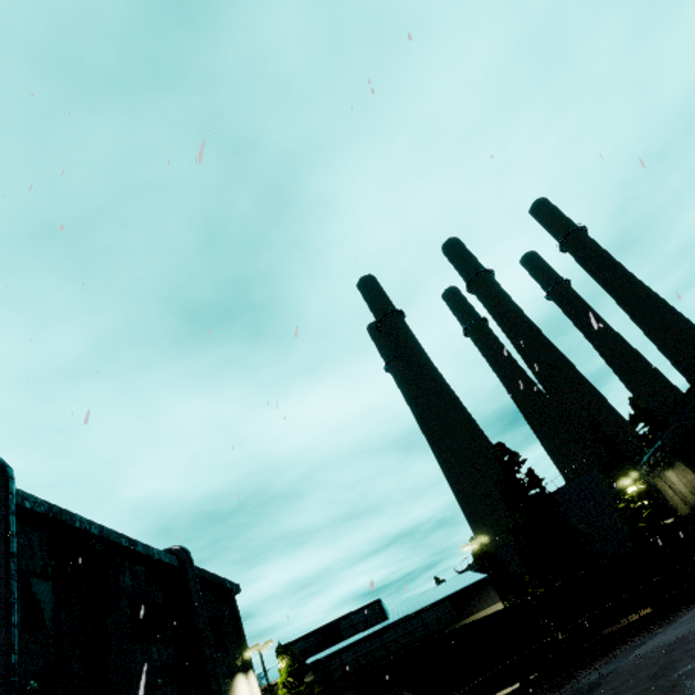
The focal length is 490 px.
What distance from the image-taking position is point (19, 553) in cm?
2048

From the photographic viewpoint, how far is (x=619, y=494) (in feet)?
155

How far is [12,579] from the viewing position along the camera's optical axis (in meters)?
16.8

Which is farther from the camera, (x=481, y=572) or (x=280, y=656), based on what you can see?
(x=481, y=572)

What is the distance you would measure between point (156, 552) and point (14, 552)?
14162 mm

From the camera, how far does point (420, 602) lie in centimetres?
4550

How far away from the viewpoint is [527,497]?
50506mm

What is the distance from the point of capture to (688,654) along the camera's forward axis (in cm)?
1622

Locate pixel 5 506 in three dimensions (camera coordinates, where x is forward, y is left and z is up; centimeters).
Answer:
(1826, 1314, -620)

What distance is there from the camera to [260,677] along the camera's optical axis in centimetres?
4684

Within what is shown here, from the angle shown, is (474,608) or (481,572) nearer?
(474,608)

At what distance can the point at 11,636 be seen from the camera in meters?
15.7

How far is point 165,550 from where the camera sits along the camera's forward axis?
3325 centimetres

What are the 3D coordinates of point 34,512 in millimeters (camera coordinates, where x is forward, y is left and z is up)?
(21306, 14032, -7511)

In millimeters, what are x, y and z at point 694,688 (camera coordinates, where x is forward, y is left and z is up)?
(11965, -8657, -8580)

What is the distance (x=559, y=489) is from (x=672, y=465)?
181 ft

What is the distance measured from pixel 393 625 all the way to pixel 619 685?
2803 centimetres

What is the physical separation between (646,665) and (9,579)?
23480 mm

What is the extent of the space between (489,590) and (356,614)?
12.6 metres

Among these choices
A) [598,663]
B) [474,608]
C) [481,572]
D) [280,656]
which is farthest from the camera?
[481,572]

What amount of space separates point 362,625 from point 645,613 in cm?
2413

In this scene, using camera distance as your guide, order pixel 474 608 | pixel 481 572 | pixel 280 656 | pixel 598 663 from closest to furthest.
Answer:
pixel 598 663 → pixel 280 656 → pixel 474 608 → pixel 481 572
